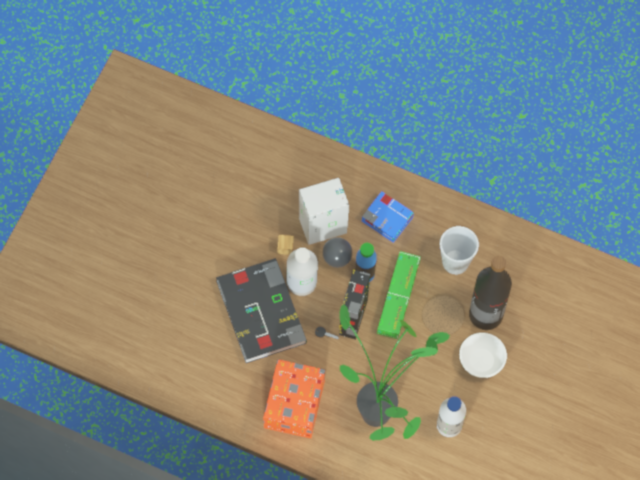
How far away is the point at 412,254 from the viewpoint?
4.552 meters

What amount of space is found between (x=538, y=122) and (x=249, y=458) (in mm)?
1234

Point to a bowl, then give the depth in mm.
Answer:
(483,355), 4496 mm

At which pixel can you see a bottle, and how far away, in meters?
(366,260), 4.457 meters

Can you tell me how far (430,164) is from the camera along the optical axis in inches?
221.47

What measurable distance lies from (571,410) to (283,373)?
2.053 feet

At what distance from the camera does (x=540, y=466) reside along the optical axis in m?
4.406

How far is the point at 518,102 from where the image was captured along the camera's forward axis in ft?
18.705

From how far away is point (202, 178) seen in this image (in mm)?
4654

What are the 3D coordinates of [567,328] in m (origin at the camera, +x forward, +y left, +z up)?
(4.527, -0.540, -0.193)

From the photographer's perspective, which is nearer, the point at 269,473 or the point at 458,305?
the point at 458,305

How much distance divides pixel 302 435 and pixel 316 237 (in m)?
0.450

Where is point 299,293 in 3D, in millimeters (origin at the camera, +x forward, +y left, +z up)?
(4538, 45, -117)

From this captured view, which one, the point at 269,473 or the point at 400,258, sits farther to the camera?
the point at 269,473

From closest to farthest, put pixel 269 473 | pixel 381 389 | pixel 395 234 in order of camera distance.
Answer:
pixel 381 389
pixel 395 234
pixel 269 473

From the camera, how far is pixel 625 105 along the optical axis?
18.709ft

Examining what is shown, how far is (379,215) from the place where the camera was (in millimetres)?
4593

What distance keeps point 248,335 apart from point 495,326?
0.538 metres

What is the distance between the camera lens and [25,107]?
5.674 m
